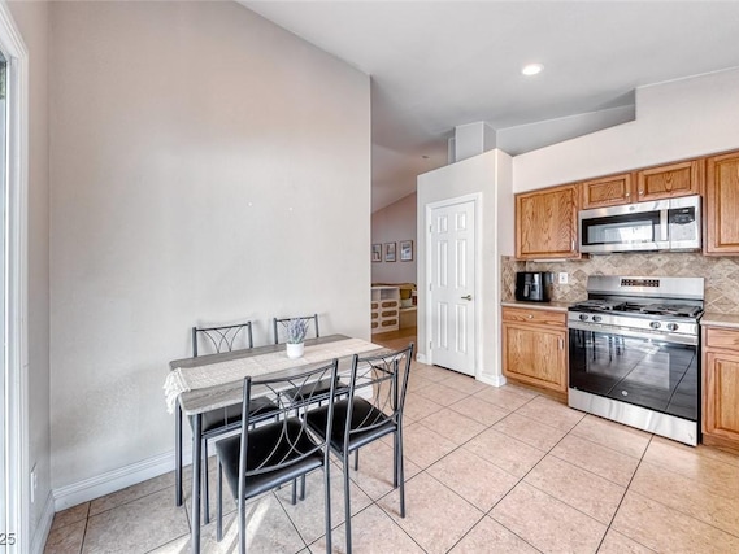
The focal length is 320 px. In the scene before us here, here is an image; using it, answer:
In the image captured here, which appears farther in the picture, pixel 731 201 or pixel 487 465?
pixel 731 201

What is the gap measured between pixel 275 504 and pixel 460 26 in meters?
3.36

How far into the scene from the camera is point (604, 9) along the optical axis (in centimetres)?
214

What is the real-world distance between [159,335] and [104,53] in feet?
5.24

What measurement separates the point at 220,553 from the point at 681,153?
4030 millimetres

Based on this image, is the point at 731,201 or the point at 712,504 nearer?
the point at 712,504

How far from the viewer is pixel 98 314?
1647 millimetres

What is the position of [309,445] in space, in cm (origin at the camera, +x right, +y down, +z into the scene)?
(-28, 77, 143)

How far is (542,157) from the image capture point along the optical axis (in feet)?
10.9

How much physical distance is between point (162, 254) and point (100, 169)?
1.76 feet

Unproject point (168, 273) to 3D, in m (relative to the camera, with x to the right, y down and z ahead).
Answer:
(-1.23, -0.02, 1.87)

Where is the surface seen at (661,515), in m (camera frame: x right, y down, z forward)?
(1.49, 1.22, 1.67)

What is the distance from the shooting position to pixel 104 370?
5.50 feet

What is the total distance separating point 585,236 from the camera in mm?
3118

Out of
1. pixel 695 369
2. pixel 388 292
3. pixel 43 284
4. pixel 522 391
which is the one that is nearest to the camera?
pixel 43 284

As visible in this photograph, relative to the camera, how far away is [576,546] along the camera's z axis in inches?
58.1

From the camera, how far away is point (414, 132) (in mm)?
4382

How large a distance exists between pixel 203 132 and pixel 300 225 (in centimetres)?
89

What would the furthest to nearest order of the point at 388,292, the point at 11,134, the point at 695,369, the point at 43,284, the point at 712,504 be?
the point at 388,292 > the point at 695,369 > the point at 712,504 > the point at 43,284 > the point at 11,134

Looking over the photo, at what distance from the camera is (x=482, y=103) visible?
3465mm

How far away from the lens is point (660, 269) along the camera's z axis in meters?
2.96

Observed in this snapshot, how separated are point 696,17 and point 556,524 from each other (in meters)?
3.22
